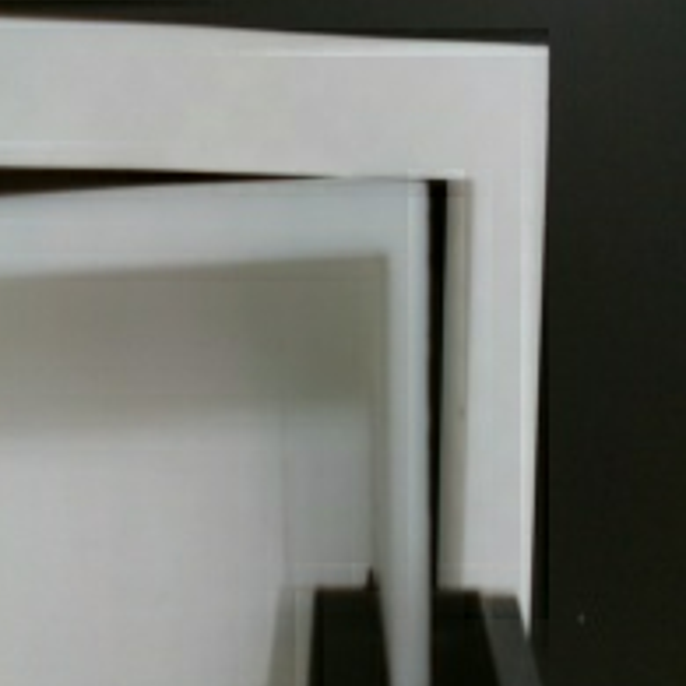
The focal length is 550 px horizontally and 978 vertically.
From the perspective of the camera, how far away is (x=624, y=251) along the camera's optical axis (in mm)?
186

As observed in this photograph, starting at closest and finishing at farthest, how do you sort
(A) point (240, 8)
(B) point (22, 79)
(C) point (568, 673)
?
(B) point (22, 79)
(A) point (240, 8)
(C) point (568, 673)

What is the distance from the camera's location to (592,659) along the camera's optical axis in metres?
0.20

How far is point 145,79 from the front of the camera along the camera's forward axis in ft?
0.47

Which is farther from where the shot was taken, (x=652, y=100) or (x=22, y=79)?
(x=652, y=100)

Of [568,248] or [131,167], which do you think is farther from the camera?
[568,248]

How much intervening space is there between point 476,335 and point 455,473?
23 mm

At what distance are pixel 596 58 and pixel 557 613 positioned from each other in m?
0.11

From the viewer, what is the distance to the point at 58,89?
0.14 metres

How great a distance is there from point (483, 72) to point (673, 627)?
0.14 metres

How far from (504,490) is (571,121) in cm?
7.4

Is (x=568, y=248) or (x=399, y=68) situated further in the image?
(x=568, y=248)

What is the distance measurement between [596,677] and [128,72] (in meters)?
0.19

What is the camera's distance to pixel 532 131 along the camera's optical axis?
0.497 feet

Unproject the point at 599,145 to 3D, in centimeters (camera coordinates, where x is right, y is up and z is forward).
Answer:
(8.5, 3.7, 18.2)

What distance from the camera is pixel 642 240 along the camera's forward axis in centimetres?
18.6

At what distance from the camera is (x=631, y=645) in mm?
199

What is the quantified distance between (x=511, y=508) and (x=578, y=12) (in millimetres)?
93

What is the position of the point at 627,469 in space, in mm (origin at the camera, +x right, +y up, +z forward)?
(100, -25, 193)

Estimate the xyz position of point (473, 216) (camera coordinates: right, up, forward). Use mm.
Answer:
(36, 20, 152)

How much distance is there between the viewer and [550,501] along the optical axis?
19.2cm

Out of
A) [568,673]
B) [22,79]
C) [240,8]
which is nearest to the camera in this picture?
[22,79]

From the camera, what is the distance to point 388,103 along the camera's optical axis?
0.15m
